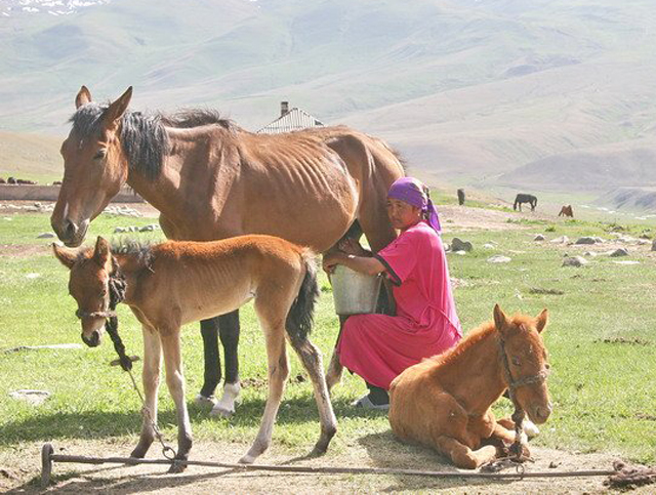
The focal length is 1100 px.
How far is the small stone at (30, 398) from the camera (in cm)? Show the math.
Endpoints: (9, 394), (50, 396)
Actual span ~ 37.3 cm
Span in pixels = sqrt((50 - 9)**2 + (396 - 394)**2) = 41 px
Distance from the camera = focal length * actual span / span in pixels = 1100 * 37.3 / 41 = 1000.7 cm
